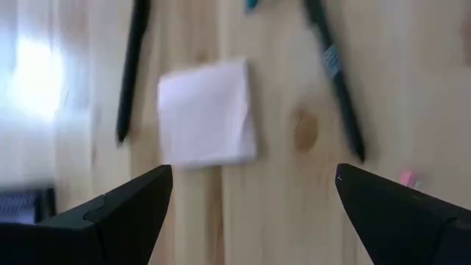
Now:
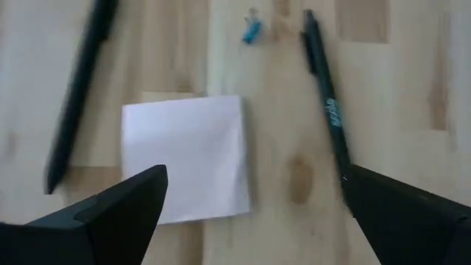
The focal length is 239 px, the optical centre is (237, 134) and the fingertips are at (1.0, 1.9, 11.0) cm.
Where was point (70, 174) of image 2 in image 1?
[131, 129]
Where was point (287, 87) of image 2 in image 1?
[287, 44]
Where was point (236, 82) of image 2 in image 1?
[241, 47]
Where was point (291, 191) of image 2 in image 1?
[296, 139]
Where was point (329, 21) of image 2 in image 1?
out of view
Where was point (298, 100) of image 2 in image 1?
[298, 54]
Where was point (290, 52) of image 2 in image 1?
[290, 13]
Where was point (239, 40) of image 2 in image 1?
[241, 12]
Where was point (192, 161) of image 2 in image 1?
[207, 119]
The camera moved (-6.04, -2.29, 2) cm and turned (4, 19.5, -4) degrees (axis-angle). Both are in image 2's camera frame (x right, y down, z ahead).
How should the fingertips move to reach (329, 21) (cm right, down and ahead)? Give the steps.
Same point in image 1: out of view, so can't triangulate
Depth ≈ 16.9 cm
Right of the camera = (x − centre x) × depth ÷ focal length = (329 − 237) × 16.9 ÷ 239 = 6.5 cm
Down from the camera = (y − centre y) × depth ÷ focal length = (21 − 134) × 16.9 ÷ 239 = -8.0 cm
From the fingertips = (right, down, depth) − fingertips = (6.5, -8.0, 16.9) − (1.0, 1.9, 11.0) = (5.5, -9.9, 5.9) cm
Is that point where the fingertips would close? no
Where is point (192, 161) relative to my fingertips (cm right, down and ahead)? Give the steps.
Same point in image 1: (207, 119)
Lens distortion: small
Without the rotation = (207, 119) rotated by (-4, -19.5, 4) degrees = (118, 130)
Disparity in x = 118 − 192 = -74 px
Pixels from centre = 118 − 237 = -119 px
Depth = (focal length × move right − pixels from centre × move ahead) ÷ disparity = (239 × (-6.04) − (-119) × 2) ÷ (-74) = (-1443.56 − (-238)) ÷ (-74) = -1205.56 ÷ (-74) = 16.3 cm
Right of the camera = (x − centre x) × depth ÷ focal length = (192 − 237) × 16.3 ÷ 239 = -3.1 cm
Down from the camera = (y − centre y) × depth ÷ focal length = (161 − 134) × 16.3 ÷ 239 = 1.8 cm
From the fingertips = (right, down, depth) − fingertips = (-3.1, 1.8, 16.3) − (1.0, 1.9, 11.0) = (-4.1, -0.1, 5.3) cm
Is that point where the fingertips would close? no
